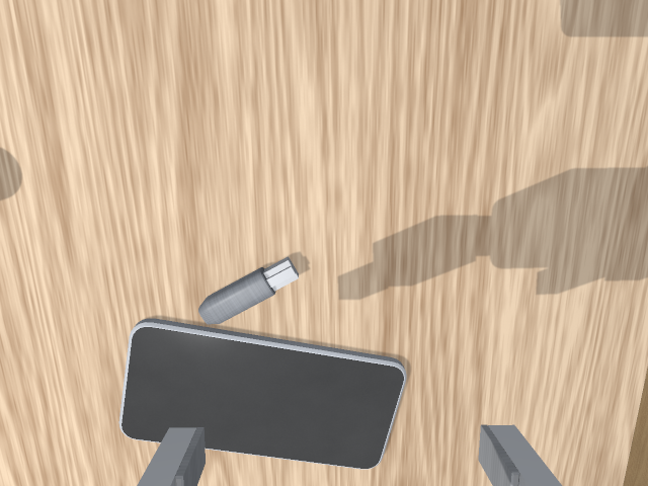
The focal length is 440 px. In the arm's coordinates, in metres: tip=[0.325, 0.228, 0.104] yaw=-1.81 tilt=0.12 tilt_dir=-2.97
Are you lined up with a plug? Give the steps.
Plug: pixel (247, 292)
Spot straight below the gripper: (322, 311)
Offset right in the image ≈ -0.040 m
Offset up in the image ≈ 0.018 m
Image right, in the arm's axes = (cos(yaw), sin(yaw)) = (cos(-1.81), sin(-1.81)) = (-0.237, -0.972)
Image up, in the arm's axes = (-sin(yaw), cos(yaw)) = (0.972, -0.237)
Move = offset right × image right + offset up × image up = -0.040 × (-0.237, -0.972) + 0.018 × (0.972, -0.237) = (0.027, 0.035) m
Goal = tip + move = (0.325, 0.228) + (0.027, 0.035) = (0.352, 0.263) m
Length of the move = √(0.027² + 0.035²) = 0.044 m
Lined up (within 0.02 m)? 0.044 ≥ 0.02, so no
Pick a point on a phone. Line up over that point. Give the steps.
Phone: pixel (259, 394)
Spot straight below the gripper: (322, 311)
Offset right in the image ≈ -0.036 m
Offset up in the image ≈ -0.047 m
Image right, in the arm's axes = (cos(yaw), sin(yaw)) = (cos(-1.81), sin(-1.81)) = (-0.237, -0.972)
Image up, in the arm's axes = (-sin(yaw), cos(yaw)) = (0.972, -0.237)
Move = offset right × image right + offset up × image up = -0.036 × (-0.237, -0.972) + (-0.047) × (0.972, -0.237) = (-0.037, 0.046) m
Goal = tip + move = (0.325, 0.228) + (-0.037, 0.046) = (0.288, 0.274) m
Length of the move = √((-0.037)² + 0.046²) = 0.059 m
Lined up to begin with (within 0.02 m)? 0.059 ≥ 0.02, so no
